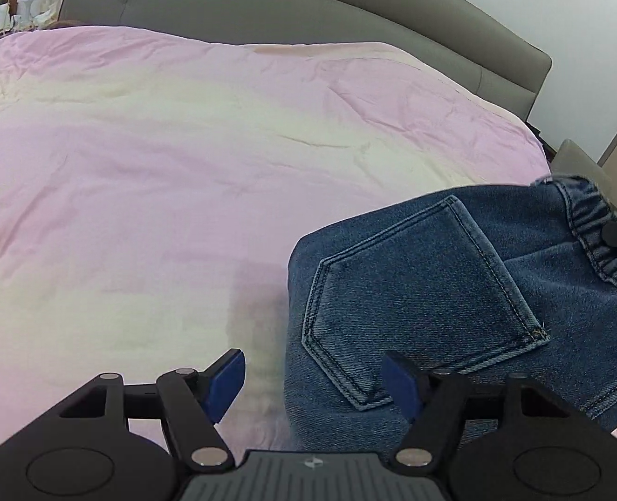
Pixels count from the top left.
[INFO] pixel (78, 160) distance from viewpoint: 350 mm
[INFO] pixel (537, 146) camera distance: 873 mm
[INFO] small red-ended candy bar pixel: small red-ended candy bar not visible
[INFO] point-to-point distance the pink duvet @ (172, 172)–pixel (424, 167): 463 mm
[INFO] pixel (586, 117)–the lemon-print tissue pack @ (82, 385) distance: no lemon-print tissue pack visible
